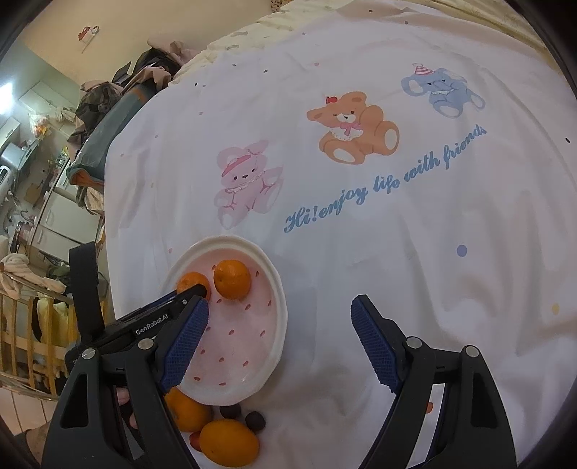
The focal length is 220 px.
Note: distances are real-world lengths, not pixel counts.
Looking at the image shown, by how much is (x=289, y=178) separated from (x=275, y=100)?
0.622ft

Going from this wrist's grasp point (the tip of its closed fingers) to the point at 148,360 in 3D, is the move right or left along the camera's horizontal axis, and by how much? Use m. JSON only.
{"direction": "left", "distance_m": 0.050}

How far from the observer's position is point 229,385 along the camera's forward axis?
0.639ft

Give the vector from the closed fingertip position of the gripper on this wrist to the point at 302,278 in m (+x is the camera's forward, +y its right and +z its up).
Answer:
(0.085, 0.021, -0.001)

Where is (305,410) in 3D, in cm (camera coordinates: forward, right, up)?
(16.1, 2.4, -15.9)

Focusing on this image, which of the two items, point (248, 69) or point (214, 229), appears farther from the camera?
point (248, 69)

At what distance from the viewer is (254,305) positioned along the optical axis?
9.24 inches

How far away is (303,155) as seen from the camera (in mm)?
267

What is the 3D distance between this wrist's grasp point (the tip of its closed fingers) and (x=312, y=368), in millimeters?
96

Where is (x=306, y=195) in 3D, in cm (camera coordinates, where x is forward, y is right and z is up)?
(24.5, 3.0, 5.0)

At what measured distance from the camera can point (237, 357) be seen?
0.718ft

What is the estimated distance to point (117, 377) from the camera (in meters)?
0.06

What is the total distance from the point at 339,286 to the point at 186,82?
76.2 cm

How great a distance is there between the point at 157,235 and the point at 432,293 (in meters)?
0.40

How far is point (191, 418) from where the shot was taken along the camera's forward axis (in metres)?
0.17

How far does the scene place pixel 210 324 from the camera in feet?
0.82

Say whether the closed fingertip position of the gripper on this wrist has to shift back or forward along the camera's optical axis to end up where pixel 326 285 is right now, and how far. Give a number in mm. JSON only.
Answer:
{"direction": "forward", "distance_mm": 70}

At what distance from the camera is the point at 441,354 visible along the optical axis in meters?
0.06

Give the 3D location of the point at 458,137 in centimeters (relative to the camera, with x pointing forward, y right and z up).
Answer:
(16.9, 20.0, 11.4)

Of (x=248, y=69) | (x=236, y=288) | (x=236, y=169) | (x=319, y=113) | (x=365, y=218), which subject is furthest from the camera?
(x=248, y=69)

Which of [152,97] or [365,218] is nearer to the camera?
[365,218]

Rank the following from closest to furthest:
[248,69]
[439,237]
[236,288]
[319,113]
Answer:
[439,237] < [236,288] < [319,113] < [248,69]

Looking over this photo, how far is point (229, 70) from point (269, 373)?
67.6 cm

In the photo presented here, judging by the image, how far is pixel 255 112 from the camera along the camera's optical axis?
35.5 cm

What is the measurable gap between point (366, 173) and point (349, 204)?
4.2cm

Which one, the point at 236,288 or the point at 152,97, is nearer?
the point at 236,288

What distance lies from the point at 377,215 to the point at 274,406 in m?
0.21
